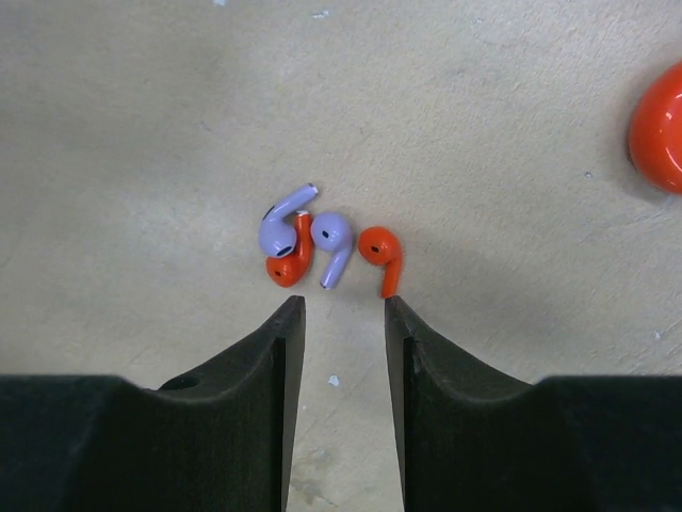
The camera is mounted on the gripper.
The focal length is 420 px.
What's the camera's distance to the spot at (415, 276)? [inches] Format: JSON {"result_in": 7.0}
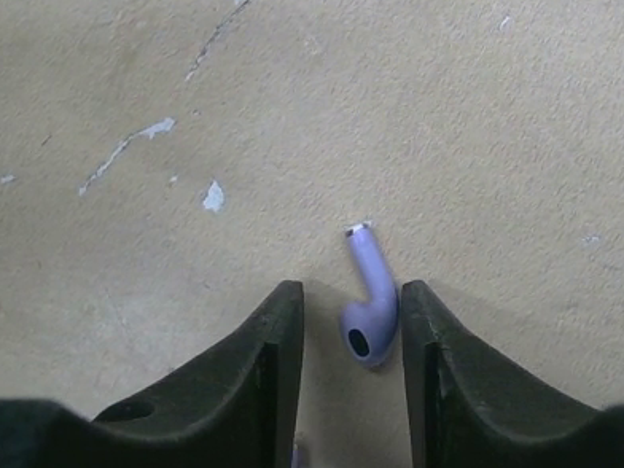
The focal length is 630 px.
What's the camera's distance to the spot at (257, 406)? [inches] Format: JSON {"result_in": 3.4}
